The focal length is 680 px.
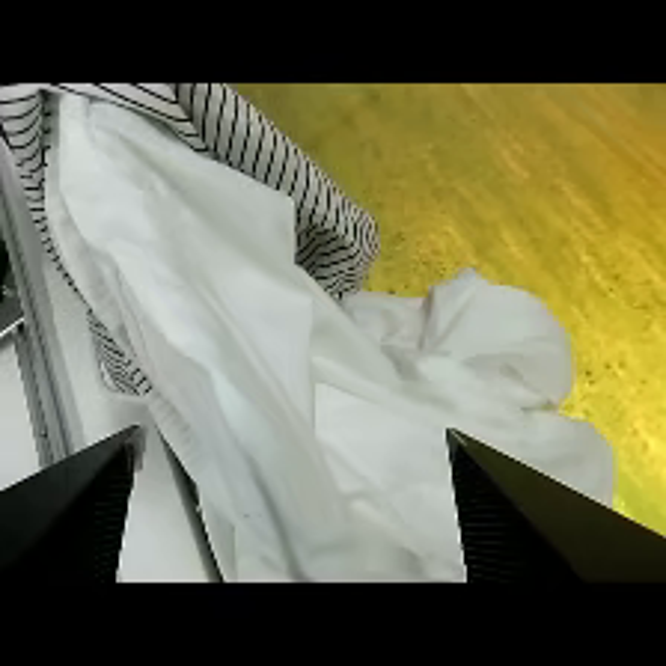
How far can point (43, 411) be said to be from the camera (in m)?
0.56

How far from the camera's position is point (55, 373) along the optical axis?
0.57 m

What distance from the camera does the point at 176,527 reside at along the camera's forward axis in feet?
1.50

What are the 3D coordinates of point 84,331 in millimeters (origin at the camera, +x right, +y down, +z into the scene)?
(-172, -29, 577)

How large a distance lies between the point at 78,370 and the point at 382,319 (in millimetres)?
260

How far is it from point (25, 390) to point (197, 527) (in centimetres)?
21.8

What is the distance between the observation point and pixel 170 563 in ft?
1.48

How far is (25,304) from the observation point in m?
0.61

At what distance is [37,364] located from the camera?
1.912ft

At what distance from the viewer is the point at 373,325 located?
452 mm

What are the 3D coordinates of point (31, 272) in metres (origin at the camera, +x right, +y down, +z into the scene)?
(-0.243, -0.089, 0.645)

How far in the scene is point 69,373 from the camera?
56.3 cm

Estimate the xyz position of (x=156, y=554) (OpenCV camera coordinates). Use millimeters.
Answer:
(-88, 126, 457)

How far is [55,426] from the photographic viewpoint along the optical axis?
21.43 inches

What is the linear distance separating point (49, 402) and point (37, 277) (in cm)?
14.3
